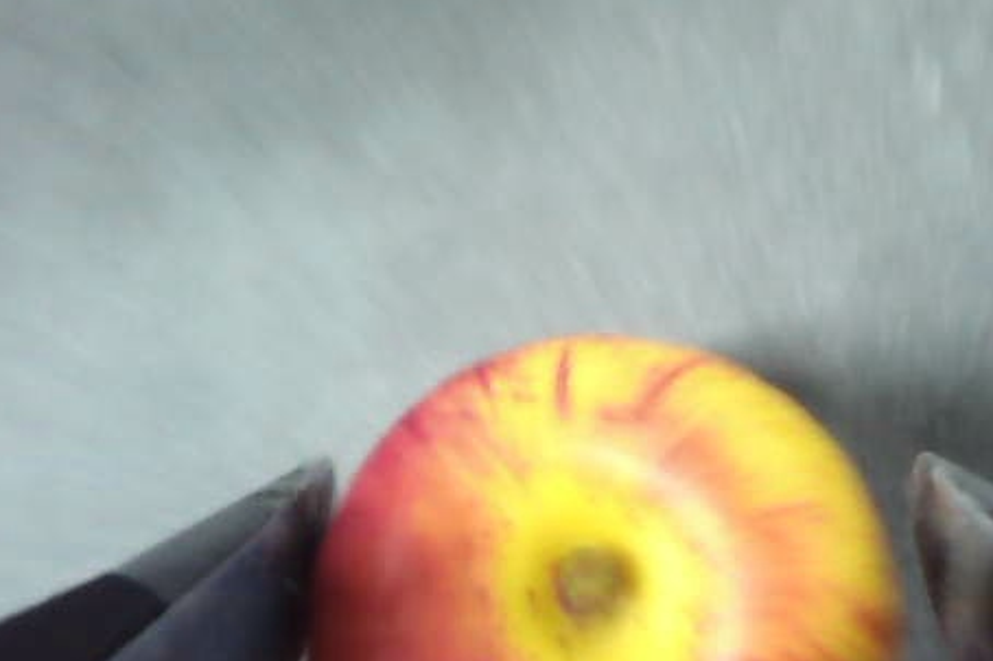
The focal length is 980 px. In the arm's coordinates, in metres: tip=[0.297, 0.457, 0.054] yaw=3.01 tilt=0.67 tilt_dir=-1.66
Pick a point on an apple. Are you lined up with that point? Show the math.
Apple: at (602, 613)
Spot straight below the gripper: (628, 485)
Gap right in the picture ~ -0.001 m
Gap up in the picture ~ -0.016 m
Picture right, in the arm's axes = (cos(yaw), sin(yaw)) = (cos(3.01), sin(3.01)) = (-0.991, 0.131)
Picture up, in the arm's axes = (-sin(yaw), cos(yaw)) = (-0.131, -0.991)
Move = gap right * picture right + gap up * picture up = -0.001 * (-0.991, 0.131) + (-0.016) * (-0.131, -0.991) = (0.003, 0.016) m
Goal = tip + move = (0.297, 0.457) + (0.003, 0.016) = (0.300, 0.473) m
Distance to move = sqrt(0.003**2 + 0.016**2) = 0.016 m
Lined up (within 0.02 m)? 0.016 < 0.02, so yes
